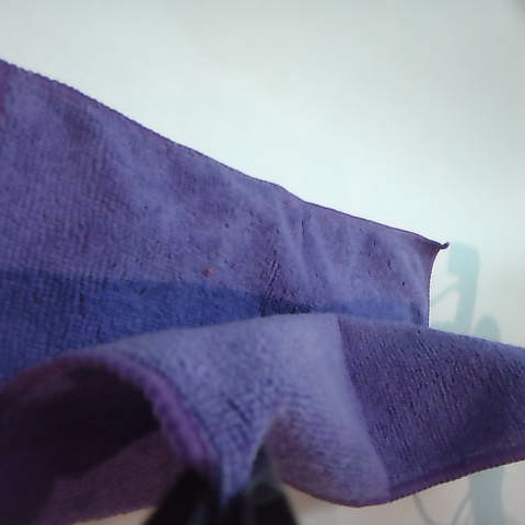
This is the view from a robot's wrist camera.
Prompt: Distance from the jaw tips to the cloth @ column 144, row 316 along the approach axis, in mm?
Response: Approx. 79 millimeters.

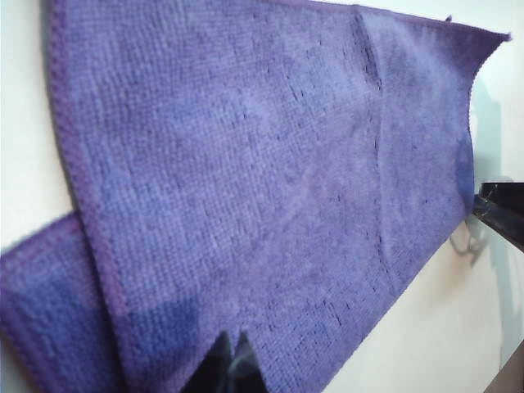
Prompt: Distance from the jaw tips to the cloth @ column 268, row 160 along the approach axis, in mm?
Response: Approx. 70 millimeters.

